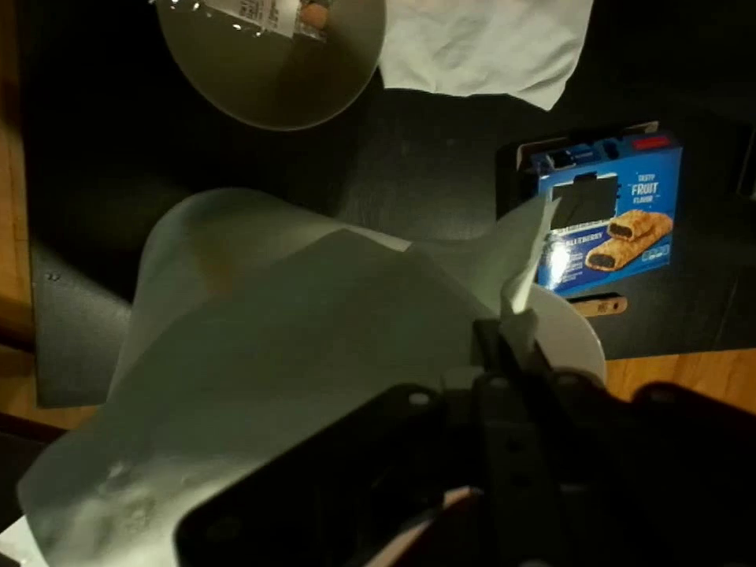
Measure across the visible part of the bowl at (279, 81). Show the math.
Real size ≈ 14.6 cm
Opposite edges: (178, 65), (376, 65)
Apparent size = 376 − 178 = 198 px
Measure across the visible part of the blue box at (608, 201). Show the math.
Real size ≈ 16.8 cm
Opposite edges: (606, 138), (612, 281)
Apparent size = √((612 − 606)² + (281 − 138)²) = 143 px
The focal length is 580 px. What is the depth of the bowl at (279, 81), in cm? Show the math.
Distance from the camera = focal length × real size ÷ apparent size = 580 × 14.6 ÷ 198 = 42.8 cm
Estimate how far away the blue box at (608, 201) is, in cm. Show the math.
Distance from the camera = focal length × real size ÷ apparent size = 580 × 16.8 ÷ 143 = 68.1 cm
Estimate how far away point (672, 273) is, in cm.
79.2
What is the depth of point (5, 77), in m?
1.034
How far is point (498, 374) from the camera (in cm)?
13.0
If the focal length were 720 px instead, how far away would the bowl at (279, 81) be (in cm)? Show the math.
Distance from the camera = focal length × real size ÷ apparent size = 720 × 14.6 ÷ 198 = 53.1 cm
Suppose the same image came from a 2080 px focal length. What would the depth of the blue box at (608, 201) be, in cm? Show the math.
Distance from the camera = focal length × real size ÷ apparent size = 2080 × 16.8 ÷ 143 = 244.4 cm
